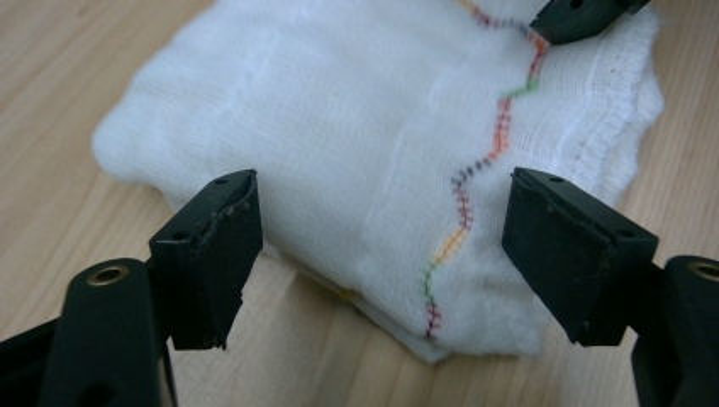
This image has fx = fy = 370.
[INFO] the spot at (x=89, y=368) camera distance (metres): 0.047
[INFO] further back: the spot at (x=209, y=24) or the spot at (x=675, y=21): spot at (x=675, y=21)
[INFO] the spot at (x=523, y=321) vs the spot at (x=94, y=24) closest: spot at (x=523, y=321)
[INFO] distance from camera to the spot at (x=138, y=111) (metres): 0.107
[INFO] Euclidean the spot at (x=94, y=24)–the spot at (x=89, y=368) (metres): 0.186
[INFO] the spot at (x=646, y=221) distance from lens (metres): 0.115
